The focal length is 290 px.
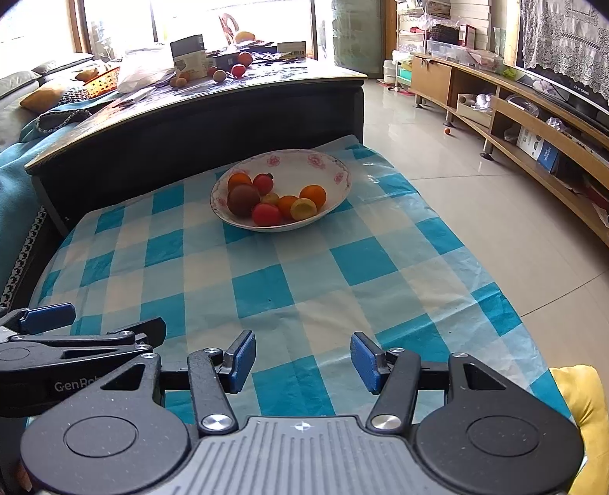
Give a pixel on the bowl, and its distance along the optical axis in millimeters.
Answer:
[334,175], 385 millimeters

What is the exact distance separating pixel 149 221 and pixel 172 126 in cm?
15.2

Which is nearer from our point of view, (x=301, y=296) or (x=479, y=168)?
(x=301, y=296)

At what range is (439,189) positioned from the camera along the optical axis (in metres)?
0.91

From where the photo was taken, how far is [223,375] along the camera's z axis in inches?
3.45

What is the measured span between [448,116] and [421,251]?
1.45 m

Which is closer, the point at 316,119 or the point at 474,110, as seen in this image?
the point at 316,119

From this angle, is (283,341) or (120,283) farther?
(120,283)

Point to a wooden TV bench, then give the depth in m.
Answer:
[527, 122], 0.753 m

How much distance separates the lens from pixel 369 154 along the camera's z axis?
0.45 m

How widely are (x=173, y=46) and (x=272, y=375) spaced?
78.7 centimetres

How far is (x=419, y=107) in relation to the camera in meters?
1.68

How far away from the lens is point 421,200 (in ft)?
1.20

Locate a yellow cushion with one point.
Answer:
(586, 413)

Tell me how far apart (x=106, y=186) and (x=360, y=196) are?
1.431 feet

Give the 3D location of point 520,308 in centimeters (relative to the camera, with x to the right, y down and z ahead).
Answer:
(51.3, 13.4, 53.0)

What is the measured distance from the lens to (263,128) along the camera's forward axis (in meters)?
0.44

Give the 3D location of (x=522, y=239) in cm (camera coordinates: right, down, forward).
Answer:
(66.3, -3.7, 69.8)

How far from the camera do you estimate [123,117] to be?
367 millimetres

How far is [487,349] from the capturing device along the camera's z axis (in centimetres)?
21.0
